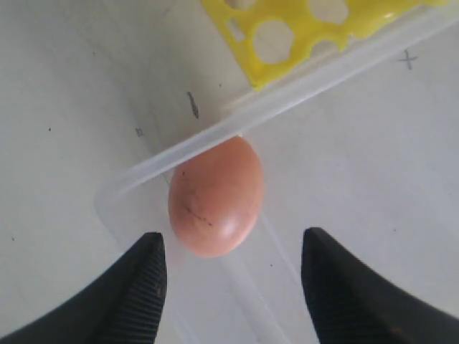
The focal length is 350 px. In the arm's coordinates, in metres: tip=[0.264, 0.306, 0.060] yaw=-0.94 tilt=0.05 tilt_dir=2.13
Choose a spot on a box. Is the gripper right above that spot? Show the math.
Box: pixel (193, 147)
Where the gripper would land: (234, 220)
Gap right in the image ≈ -0.022 m
Gap up in the image ≈ 0.015 m
Image right, in the arm's axes = (cos(yaw), sin(yaw)) = (cos(-0.94), sin(-0.94)) = (0.590, -0.808)
Image up, in the arm's axes = (-sin(yaw), cos(yaw)) = (0.808, 0.590)
Move = gap right * image right + gap up * image up = -0.022 * (0.590, -0.808) + 0.015 * (0.808, 0.590) = (-0.001, 0.027) m
New position = tip + move = (0.264, 0.306) + (-0.001, 0.027) = (0.263, 0.333) m
Length of the move = sqrt((-0.001)^2 + 0.027^2) = 0.027 m
Lined up (within 0.02 m)? 0.027 >= 0.02, so no
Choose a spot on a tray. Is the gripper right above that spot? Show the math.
Tray: pixel (252, 64)
Where the gripper would land: (234, 220)
Gap right in the image ≈ 0.005 m
Gap up in the image ≈ 0.059 m
Image right, in the arm's axes = (cos(yaw), sin(yaw)) = (cos(-0.94), sin(-0.94)) = (0.590, -0.808)
Image up, in the arm's axes = (-sin(yaw), cos(yaw)) = (0.808, 0.590)
Move = gap right * image right + gap up * image up = 0.005 * (0.590, -0.808) + 0.059 * (0.808, 0.590) = (0.051, 0.031) m
New position = tip + move = (0.264, 0.306) + (0.051, 0.031) = (0.315, 0.337) m
Length of the move = sqrt(0.051^2 + 0.031^2) = 0.060 m
Lined up (within 0.02 m)? 0.060 >= 0.02, so no
